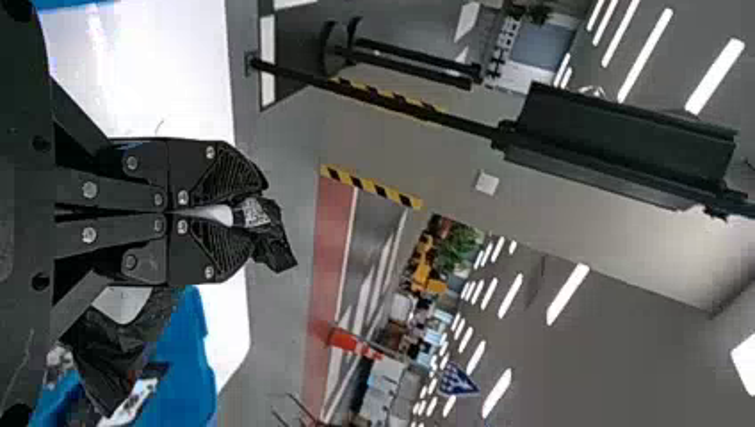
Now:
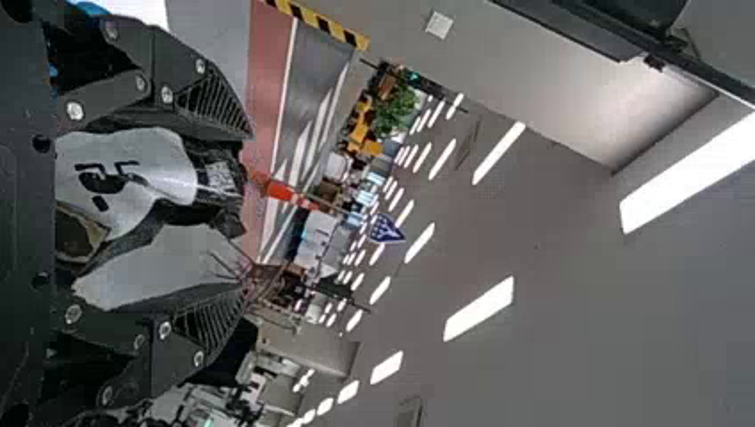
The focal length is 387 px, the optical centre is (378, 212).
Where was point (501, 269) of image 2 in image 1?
out of view
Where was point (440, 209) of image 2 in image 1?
[515, 352]
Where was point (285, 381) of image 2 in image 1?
out of view
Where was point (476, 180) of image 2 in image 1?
[551, 319]
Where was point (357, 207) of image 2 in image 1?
[425, 347]
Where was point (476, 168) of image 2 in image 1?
[548, 305]
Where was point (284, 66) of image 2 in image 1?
[347, 223]
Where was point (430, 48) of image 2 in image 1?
[481, 205]
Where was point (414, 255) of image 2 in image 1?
[491, 409]
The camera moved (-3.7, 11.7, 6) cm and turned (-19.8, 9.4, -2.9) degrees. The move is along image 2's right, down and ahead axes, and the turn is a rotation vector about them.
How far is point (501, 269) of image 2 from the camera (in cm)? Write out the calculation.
Match in image 1: out of view, so can't triangulate
Depth by eye ≈ 361.9 cm
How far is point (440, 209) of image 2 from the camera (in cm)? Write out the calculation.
Match in image 1: (515, 352)
Lens distortion: small
Without the rotation = (515, 352) rotated by (19.8, -9.4, 2.9) degrees = (437, 214)
Shift in y = 214 - 209 = 5 px, too small to triangulate
Depth by eye ≈ 644.7 cm
